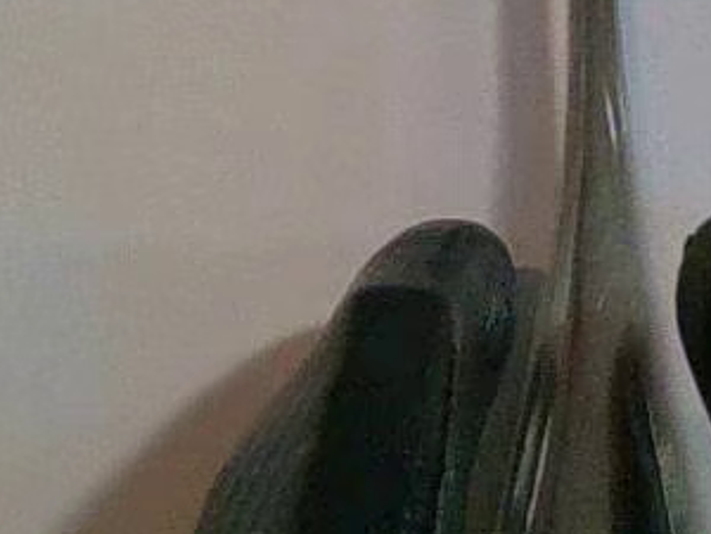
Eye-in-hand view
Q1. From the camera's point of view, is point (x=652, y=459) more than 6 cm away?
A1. yep

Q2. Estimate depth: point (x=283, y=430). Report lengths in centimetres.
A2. Maybe 7.3 cm.

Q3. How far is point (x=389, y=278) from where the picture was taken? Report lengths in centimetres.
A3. Maybe 8.7 cm.

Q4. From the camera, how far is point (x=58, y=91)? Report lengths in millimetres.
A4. Maybe 140 mm.

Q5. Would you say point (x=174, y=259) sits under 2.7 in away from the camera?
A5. nope

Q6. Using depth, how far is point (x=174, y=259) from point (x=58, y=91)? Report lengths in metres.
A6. Just about 0.034 m.

